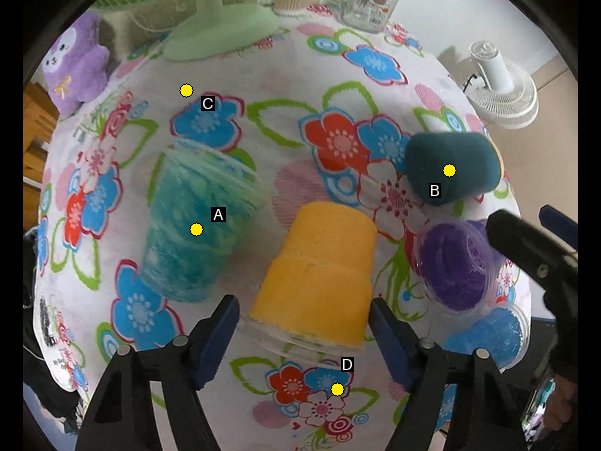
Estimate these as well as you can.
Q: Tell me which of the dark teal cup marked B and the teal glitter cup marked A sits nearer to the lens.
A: the teal glitter cup
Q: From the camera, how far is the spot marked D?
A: 5.8 in
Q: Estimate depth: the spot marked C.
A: 6.3 in
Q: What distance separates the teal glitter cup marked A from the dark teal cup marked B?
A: 6.7 in
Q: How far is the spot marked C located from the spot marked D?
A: 12.9 in
